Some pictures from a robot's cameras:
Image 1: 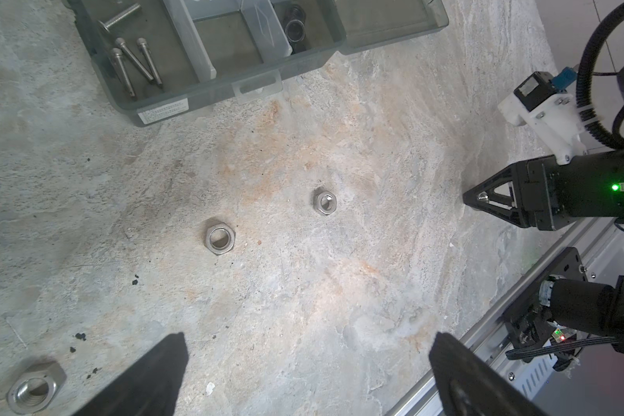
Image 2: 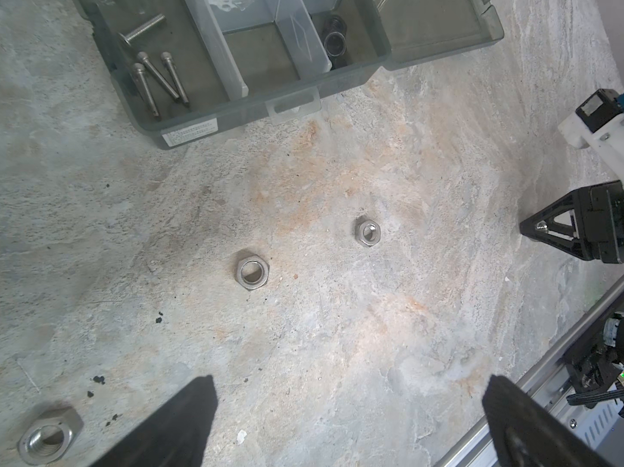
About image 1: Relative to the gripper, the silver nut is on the left.
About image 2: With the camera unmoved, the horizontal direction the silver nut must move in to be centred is right.
